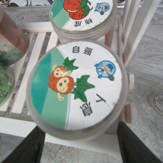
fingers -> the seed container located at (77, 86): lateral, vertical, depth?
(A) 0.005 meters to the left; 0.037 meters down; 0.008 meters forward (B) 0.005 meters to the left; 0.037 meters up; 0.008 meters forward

(B) 0.005 meters to the left; 0.037 meters up; 0.008 meters forward

